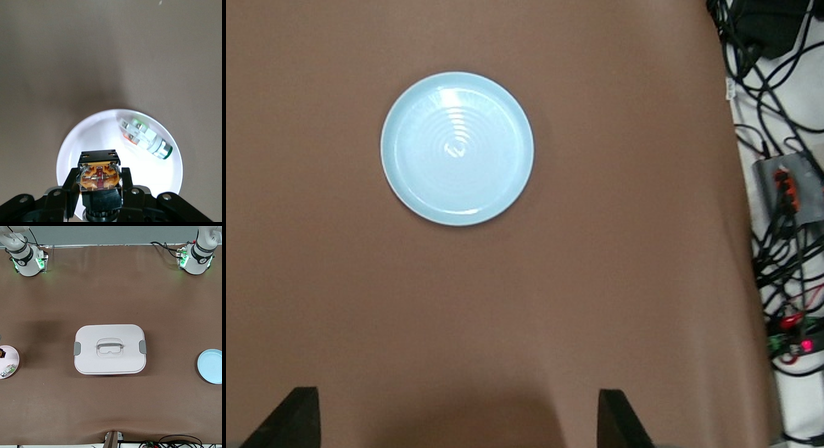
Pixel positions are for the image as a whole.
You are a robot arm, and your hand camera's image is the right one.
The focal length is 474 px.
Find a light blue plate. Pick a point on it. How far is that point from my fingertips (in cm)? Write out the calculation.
Where the fingertips would meet: at (458, 414), depth ~ 16.4 cm
Light blue plate: at (458, 149), depth ~ 58.6 cm
Ahead = object depth - fingertip depth = 58.6 - 16.4 = 42.2 cm
Right of the fingertips ~ -2.7 cm
Down from the fingertips ~ -17.1 cm
Total distance = sqrt(ahead**2 + right**2 + down**2) = sqrt(42.2**2 + (-2.7)**2 + (-17.1)**2) = 45.6 cm
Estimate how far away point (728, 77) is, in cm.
62.8
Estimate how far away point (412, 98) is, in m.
0.574
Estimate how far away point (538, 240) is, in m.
0.608
